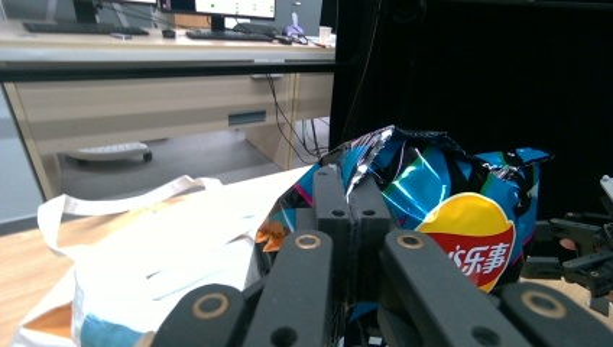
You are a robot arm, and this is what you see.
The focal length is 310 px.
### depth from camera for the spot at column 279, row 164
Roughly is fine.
about 203 centimeters

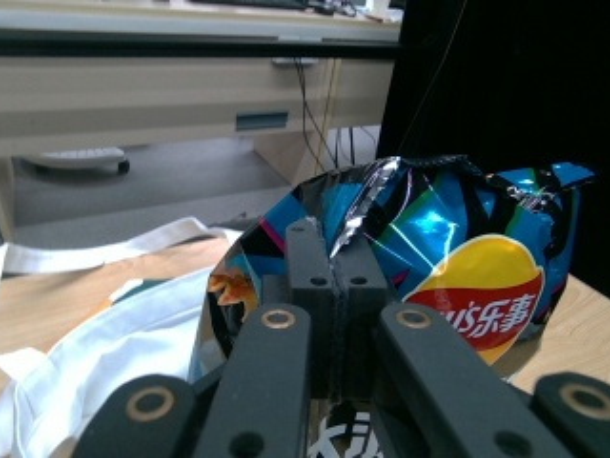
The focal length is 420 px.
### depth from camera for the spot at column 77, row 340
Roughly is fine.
about 27 centimeters

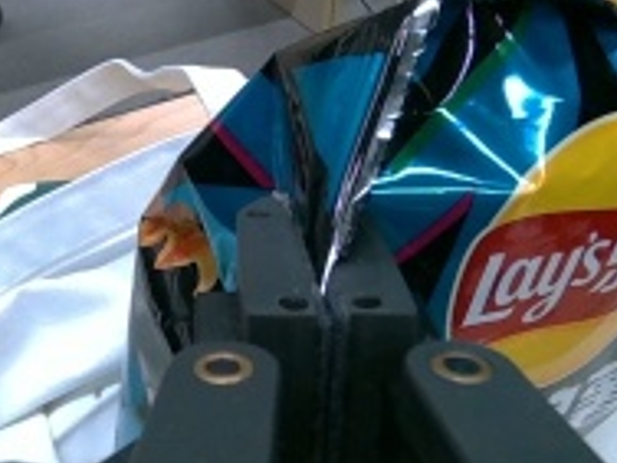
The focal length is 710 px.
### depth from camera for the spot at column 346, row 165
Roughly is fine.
about 11 centimeters

